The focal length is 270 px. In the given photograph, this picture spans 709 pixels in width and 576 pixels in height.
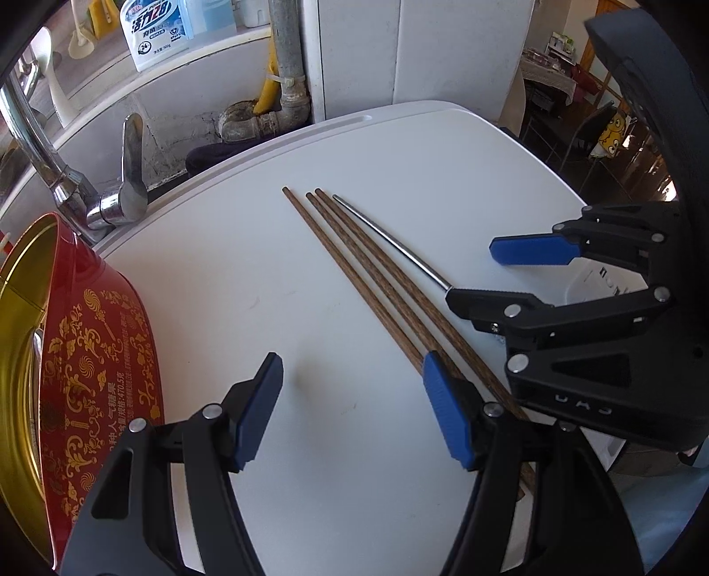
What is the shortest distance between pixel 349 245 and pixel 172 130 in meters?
0.295

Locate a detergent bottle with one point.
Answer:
(150, 31)

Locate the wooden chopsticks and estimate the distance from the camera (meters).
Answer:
[380, 281], 0.153 meters

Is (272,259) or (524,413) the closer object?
(524,413)

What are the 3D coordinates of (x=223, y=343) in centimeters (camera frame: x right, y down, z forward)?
(-7.3, 3.0, 14.2)

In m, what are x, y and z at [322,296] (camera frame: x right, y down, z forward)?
(-0.016, 0.003, 0.153)

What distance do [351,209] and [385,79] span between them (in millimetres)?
201

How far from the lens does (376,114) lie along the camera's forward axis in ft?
0.824

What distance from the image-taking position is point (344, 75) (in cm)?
22.5

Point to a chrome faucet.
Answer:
(119, 195)

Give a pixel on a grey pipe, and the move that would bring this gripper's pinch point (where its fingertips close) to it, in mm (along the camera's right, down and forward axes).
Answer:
(288, 66), offset (-66, -270, 78)

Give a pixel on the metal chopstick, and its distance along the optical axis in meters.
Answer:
(390,241), 0.167 meters

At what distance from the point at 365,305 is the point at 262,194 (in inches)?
4.79

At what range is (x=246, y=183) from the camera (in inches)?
7.97

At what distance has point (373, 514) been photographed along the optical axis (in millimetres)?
99

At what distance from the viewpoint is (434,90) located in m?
0.267

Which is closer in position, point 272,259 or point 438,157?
point 272,259

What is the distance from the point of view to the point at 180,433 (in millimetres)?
67

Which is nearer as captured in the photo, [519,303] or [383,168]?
[519,303]

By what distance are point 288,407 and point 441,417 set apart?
75mm

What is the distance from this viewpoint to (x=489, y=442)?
63mm

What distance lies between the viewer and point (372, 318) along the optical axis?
146 mm
